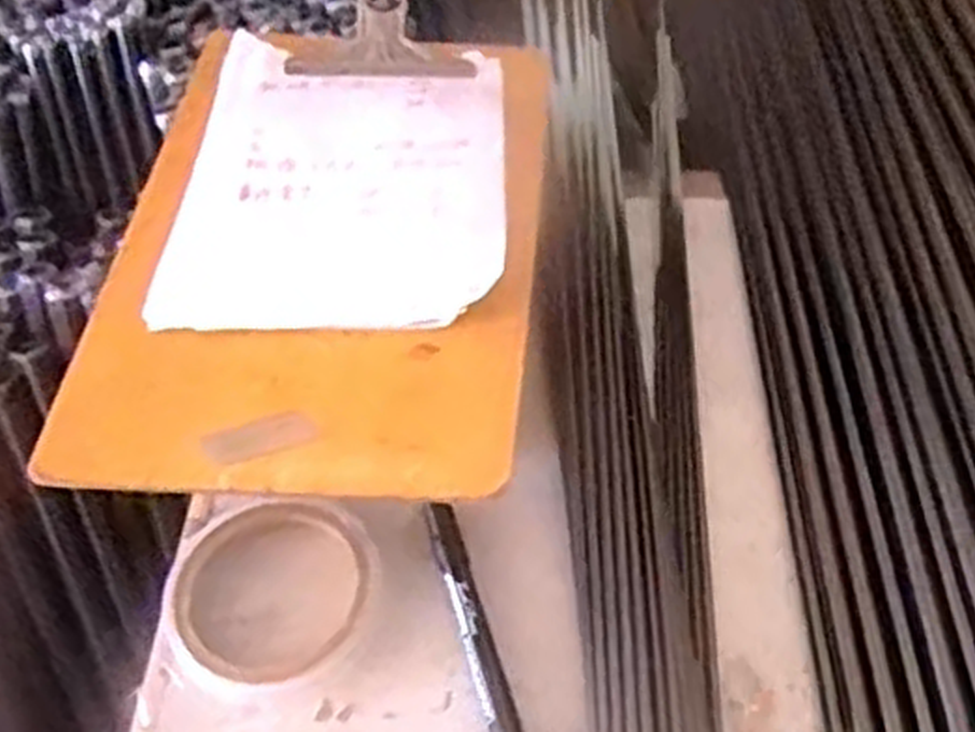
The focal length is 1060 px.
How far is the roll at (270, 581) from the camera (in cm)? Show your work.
Opposite edges: (173, 592), (367, 592)
Actual size: about 9.1 cm
Size in the image = 367 - 173 = 194 px
Depth = focal length * actual size / size in the image = 1060 * 9.1 / 194 = 49.7 cm
